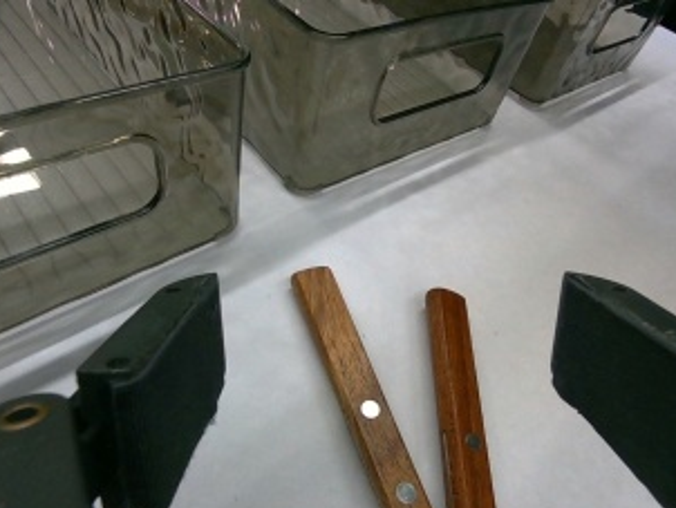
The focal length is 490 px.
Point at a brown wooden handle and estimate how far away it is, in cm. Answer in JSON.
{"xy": [392, 475], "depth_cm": 14.1}
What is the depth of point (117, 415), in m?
0.063
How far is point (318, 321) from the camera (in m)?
0.171
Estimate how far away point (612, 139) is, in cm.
31.6
